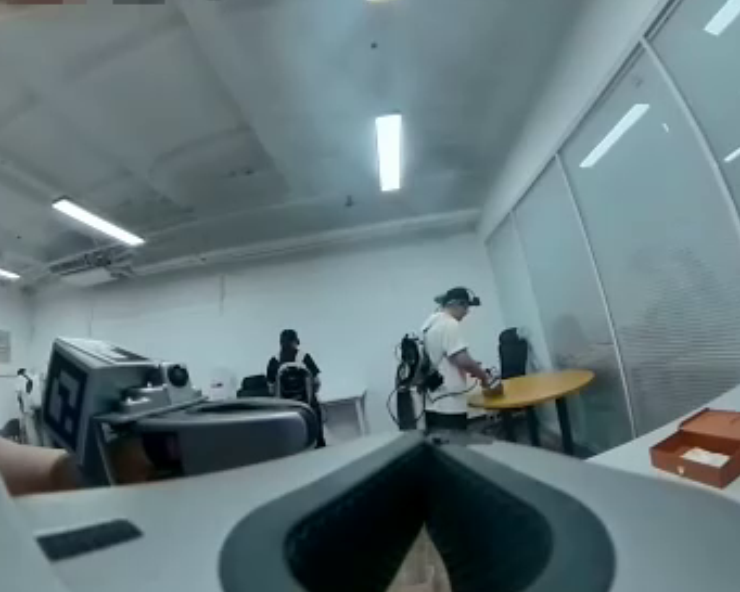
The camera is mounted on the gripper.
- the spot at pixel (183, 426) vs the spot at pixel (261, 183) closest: the spot at pixel (183, 426)
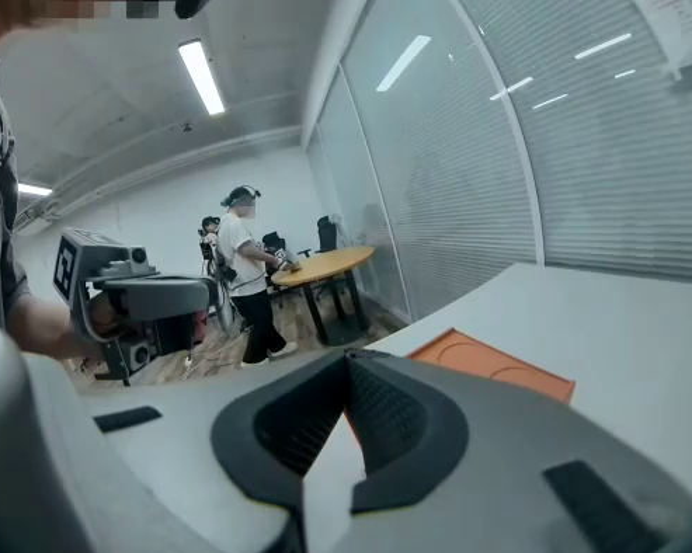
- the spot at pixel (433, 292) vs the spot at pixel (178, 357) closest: the spot at pixel (433, 292)
